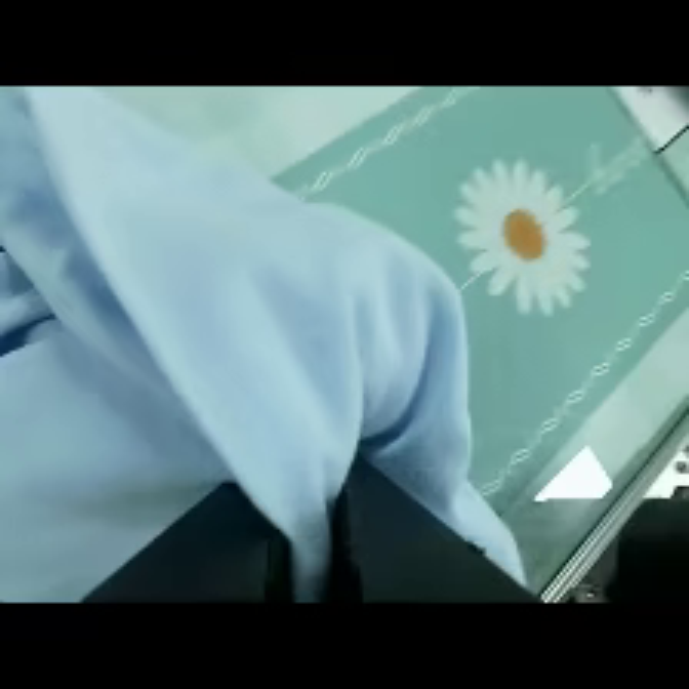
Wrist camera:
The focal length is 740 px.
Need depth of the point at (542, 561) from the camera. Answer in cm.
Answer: Approximately 49.6 centimetres
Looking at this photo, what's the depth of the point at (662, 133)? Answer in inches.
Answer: Approximately 26.1 inches
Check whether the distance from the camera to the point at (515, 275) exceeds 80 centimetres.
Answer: No
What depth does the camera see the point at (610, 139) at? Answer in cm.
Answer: Approximately 63.0 centimetres
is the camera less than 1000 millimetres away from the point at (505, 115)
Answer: Yes
